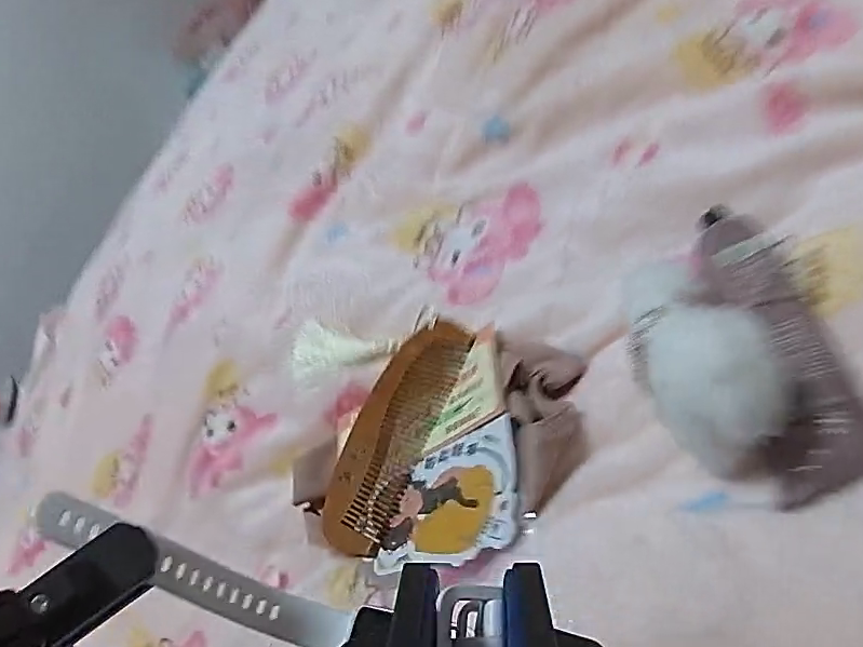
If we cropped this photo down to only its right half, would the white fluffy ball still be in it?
yes
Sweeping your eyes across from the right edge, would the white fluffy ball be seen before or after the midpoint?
before
